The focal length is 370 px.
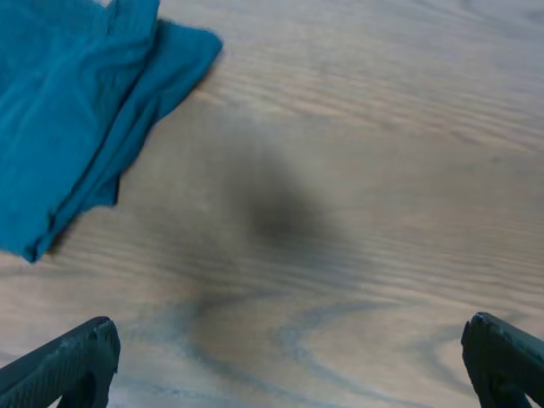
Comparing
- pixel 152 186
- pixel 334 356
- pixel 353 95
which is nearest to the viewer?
pixel 334 356

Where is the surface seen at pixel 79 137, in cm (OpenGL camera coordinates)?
(-14.7, 5.1, -29.0)

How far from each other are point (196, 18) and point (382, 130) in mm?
245

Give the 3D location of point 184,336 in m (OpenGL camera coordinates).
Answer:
(-0.065, -0.098, -0.276)

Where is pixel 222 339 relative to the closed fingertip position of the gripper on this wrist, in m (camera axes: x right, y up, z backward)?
(-0.041, -0.067, -0.182)

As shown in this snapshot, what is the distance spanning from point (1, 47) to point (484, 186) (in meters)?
0.480

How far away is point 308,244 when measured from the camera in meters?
0.316

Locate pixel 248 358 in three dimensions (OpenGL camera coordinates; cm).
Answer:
(-1.7, -11.4, -27.3)

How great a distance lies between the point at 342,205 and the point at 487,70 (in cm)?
28.0

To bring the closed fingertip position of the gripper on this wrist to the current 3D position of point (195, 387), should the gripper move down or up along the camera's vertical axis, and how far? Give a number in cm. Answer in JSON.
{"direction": "down", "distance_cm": 9.5}

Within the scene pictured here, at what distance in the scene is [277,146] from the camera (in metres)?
0.356

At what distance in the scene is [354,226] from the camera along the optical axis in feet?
1.075

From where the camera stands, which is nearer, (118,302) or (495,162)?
(118,302)

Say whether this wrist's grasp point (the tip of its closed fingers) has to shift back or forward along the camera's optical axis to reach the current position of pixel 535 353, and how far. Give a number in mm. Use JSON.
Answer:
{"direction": "back", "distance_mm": 25}

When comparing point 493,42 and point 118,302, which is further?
point 493,42

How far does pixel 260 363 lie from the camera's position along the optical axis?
0.272 metres

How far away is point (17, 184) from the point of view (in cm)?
27.1

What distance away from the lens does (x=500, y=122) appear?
401 millimetres

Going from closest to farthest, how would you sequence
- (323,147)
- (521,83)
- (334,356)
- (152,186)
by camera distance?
(334,356)
(152,186)
(323,147)
(521,83)

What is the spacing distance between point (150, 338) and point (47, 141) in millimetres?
164

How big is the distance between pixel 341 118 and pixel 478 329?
1.044 feet

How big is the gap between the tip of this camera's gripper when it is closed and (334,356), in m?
0.206

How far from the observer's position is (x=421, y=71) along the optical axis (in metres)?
0.423

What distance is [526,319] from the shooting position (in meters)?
0.305

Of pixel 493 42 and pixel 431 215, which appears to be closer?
pixel 431 215

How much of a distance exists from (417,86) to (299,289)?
0.901ft

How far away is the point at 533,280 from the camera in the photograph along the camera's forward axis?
0.321 metres
